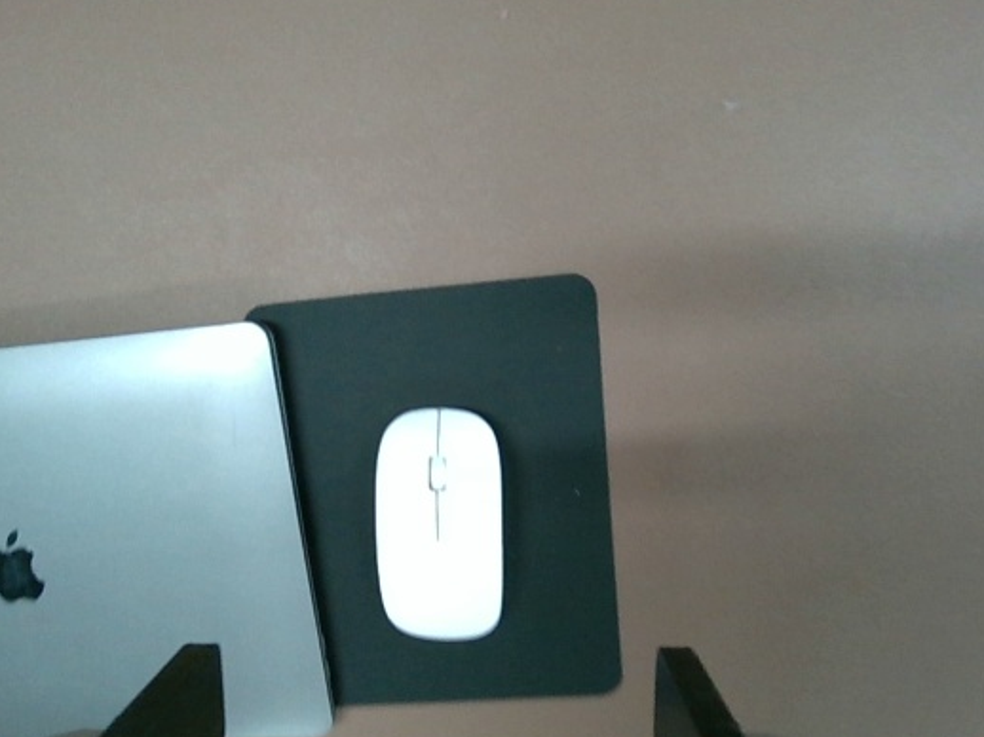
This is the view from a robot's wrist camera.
Input: Can the hand, opened 3.4 cm, get around the white mouse at pixel 437,454? Yes or no?
Output: no
